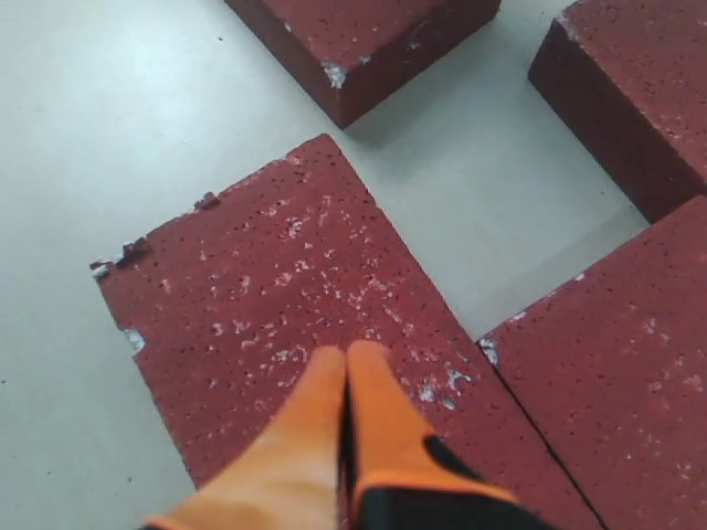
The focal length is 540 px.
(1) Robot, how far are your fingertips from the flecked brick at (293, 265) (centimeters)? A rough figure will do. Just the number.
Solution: 11
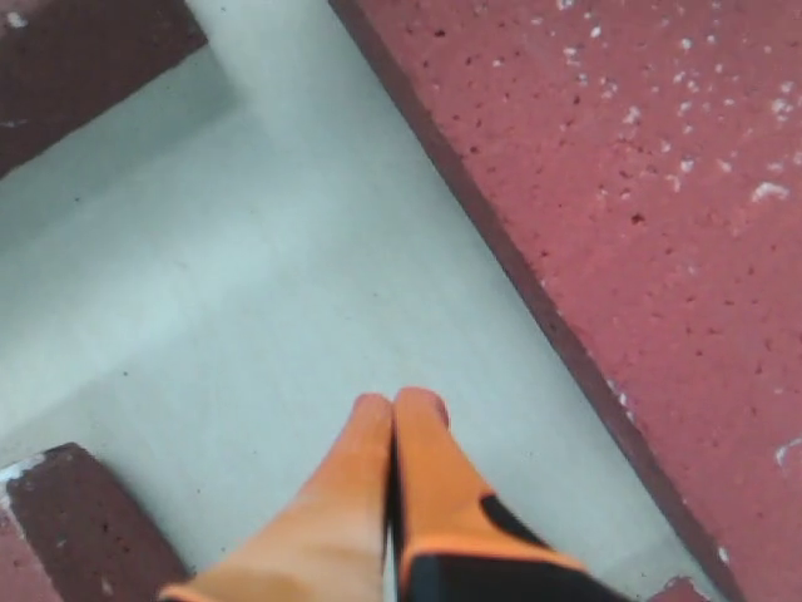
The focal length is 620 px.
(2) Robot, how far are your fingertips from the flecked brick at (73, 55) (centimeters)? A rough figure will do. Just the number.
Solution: 13
